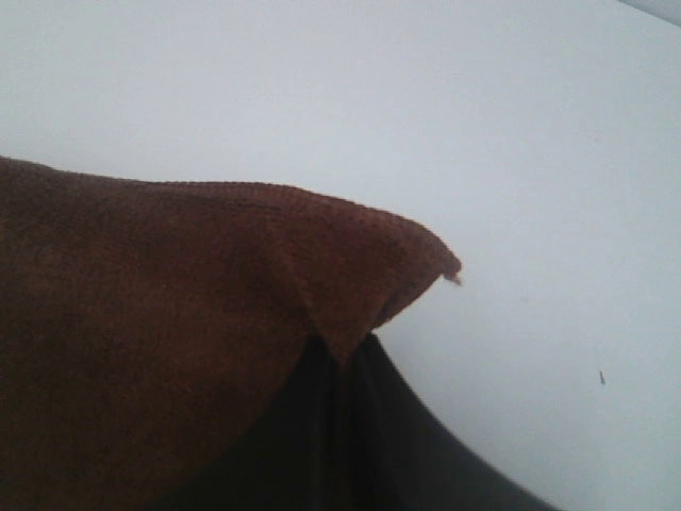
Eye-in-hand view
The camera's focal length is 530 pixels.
1. which one closer to camera, the spot at (218,69) or the spot at (509,20)?
spot at (218,69)
2. Depth comparison between the spot at (252,52) and the spot at (576,431): which is farther?
spot at (252,52)
3. Am I right that the spot at (626,275) is closer to the camera than the spot at (613,166), or not? Return a boolean.
true
4. Tell me how far it is between the spot at (671,428) and the spot at (626,275). (in m) Just the number.
0.088
5. Depth reading at the spot at (671,428), in m? Just the number.
0.258
